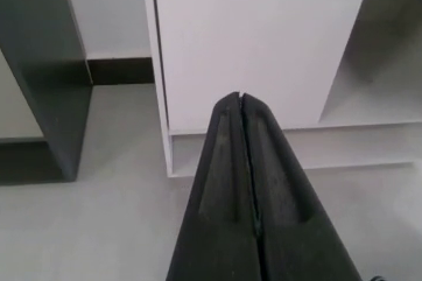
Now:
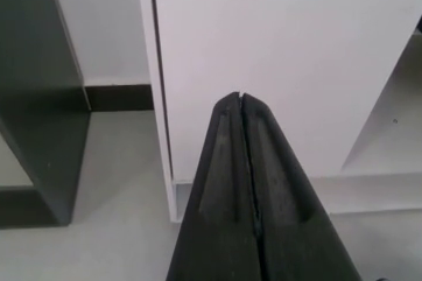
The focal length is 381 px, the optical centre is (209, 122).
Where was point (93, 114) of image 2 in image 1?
[95, 88]
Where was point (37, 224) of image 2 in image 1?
[47, 180]
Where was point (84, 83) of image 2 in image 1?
[86, 56]
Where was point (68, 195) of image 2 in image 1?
[74, 154]
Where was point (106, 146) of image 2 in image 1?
[108, 115]
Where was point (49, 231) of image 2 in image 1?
[57, 187]
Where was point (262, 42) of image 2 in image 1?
out of view
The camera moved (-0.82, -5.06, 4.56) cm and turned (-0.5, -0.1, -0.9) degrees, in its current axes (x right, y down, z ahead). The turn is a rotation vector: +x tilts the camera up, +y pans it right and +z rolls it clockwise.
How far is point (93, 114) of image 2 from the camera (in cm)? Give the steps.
In image 1: (95, 88)
Lens distortion: small
With the camera's turn undone = (95, 88) rotated by (0.5, 0.1, 0.9) degrees = (96, 83)
Disparity in y = 83 - 114 = -31 px
Pixels from centre = 83 - 122 = -39 px
Depth = (focal length · move down - pixels from centre · move ahead) / disparity = (381 · (-5.06) - (-39) · 4.56) / (-31) = (-1927.86 - (-177.84)) / (-31) = -1750.02 / (-31) = 56.5 cm
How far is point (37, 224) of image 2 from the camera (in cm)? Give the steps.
In image 1: (47, 180)
Lens distortion: small
With the camera's turn undone = (47, 180) rotated by (0.5, 0.1, 0.9) degrees = (47, 174)
Disparity in y = 174 - 224 = -50 px
Pixels from centre = 174 - 122 = 52 px
Depth = (focal length · move down - pixels from centre · move ahead) / disparity = (381 · (-5.06) - 52 · 4.56) / (-50) = (-1927.86 - 237.12) / (-50) = -2164.98 / (-50) = 43.3 cm
